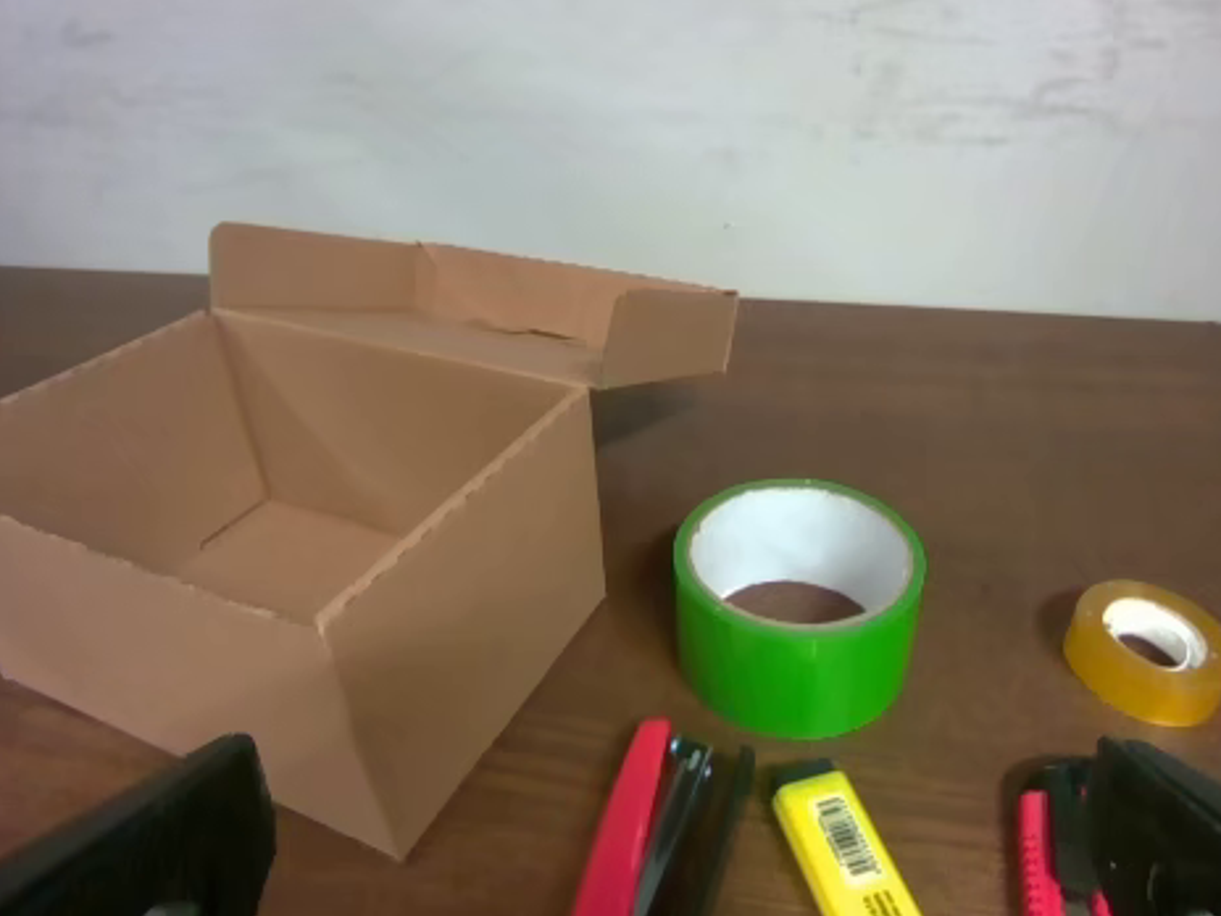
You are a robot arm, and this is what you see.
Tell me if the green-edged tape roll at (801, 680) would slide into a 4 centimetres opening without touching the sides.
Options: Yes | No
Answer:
No
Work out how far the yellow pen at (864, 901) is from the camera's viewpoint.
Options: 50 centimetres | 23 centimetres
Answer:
23 centimetres
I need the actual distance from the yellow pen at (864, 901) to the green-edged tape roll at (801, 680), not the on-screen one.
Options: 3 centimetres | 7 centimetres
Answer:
7 centimetres
